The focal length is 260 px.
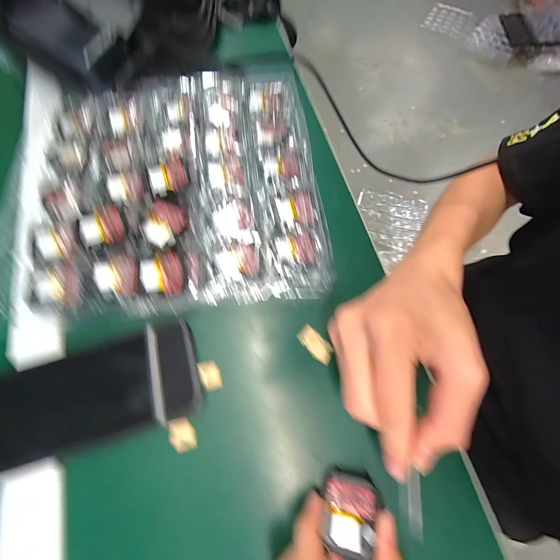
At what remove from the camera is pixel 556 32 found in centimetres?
119.1

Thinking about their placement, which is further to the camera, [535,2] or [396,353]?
[535,2]

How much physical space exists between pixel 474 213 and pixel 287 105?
0.738ft

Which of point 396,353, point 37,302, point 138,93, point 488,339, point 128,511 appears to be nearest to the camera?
point 396,353

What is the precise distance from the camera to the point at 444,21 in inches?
52.17

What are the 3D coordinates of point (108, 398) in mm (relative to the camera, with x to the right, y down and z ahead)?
(-131, 90, 201)

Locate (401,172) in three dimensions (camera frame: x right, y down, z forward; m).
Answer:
(0.575, -0.508, 1.245)

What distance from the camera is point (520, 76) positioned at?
118.5 cm

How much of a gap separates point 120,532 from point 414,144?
1467mm

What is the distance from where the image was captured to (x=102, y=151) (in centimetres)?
28.0

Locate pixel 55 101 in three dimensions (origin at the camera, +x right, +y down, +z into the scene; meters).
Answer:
(-0.256, -0.204, 0.301)

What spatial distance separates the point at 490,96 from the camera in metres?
1.15

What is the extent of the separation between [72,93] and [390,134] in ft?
3.92

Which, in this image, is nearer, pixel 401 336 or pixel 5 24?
pixel 401 336

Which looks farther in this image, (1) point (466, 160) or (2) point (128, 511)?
(1) point (466, 160)

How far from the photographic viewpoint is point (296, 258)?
0.774 feet

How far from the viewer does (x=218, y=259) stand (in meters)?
0.24

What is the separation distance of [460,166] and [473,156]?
2.41 inches

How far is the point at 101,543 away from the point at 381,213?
113.4 centimetres

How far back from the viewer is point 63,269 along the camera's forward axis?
0.747 feet

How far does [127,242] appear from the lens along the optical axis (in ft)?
0.76

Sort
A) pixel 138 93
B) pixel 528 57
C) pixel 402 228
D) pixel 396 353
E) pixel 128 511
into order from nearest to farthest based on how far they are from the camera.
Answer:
pixel 396 353
pixel 128 511
pixel 138 93
pixel 402 228
pixel 528 57

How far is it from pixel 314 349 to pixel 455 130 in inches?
55.17
